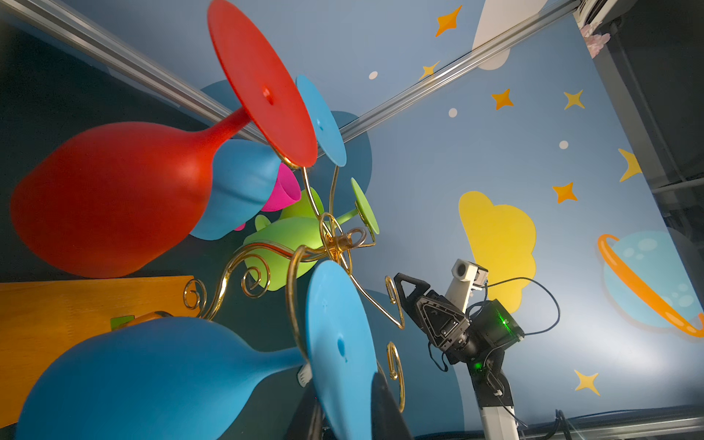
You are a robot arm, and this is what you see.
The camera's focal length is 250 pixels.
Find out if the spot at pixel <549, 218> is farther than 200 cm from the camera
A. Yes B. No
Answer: B. No
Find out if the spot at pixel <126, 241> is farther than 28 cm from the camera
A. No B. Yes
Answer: A. No
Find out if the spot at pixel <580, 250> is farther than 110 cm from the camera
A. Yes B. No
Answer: B. No
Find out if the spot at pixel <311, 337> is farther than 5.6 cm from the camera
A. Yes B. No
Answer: A. Yes
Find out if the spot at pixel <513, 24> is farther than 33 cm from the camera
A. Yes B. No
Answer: A. Yes
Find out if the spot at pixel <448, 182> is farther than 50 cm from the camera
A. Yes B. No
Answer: A. Yes
